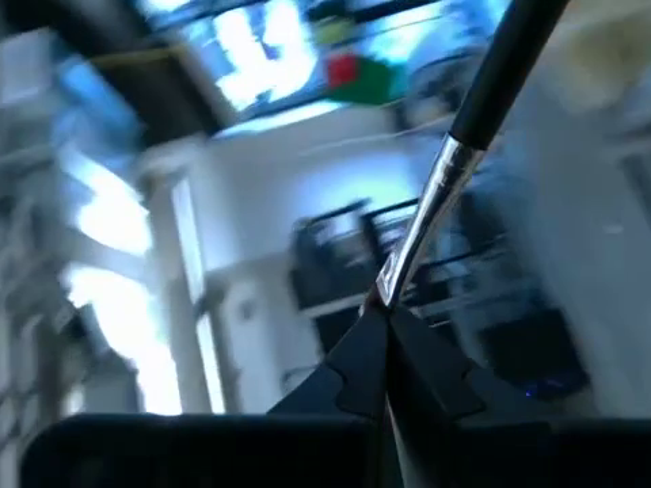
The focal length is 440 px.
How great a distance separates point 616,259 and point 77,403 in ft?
10.280

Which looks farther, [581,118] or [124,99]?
[124,99]

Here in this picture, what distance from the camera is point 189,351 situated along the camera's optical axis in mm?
3812

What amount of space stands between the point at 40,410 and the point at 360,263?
84.29 inches

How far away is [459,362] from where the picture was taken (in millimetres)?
71

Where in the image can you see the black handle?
[503,68]

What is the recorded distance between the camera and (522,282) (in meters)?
2.884

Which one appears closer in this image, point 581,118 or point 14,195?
point 581,118

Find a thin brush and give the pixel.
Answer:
(452, 149)

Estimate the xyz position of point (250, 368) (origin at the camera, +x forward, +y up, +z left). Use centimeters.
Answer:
(388.5, -109.3, 65.7)

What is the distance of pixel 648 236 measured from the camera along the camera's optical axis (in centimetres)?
157.6

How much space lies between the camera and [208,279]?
421.7 centimetres

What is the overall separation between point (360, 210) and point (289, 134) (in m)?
2.018

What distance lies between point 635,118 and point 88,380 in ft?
10.764

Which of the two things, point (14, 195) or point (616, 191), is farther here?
point (14, 195)

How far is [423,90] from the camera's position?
2463mm

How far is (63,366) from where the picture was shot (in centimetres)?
281.5

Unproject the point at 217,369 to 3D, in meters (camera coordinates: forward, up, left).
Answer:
(3.904, -1.108, 0.946)

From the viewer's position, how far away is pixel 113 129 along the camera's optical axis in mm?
3876
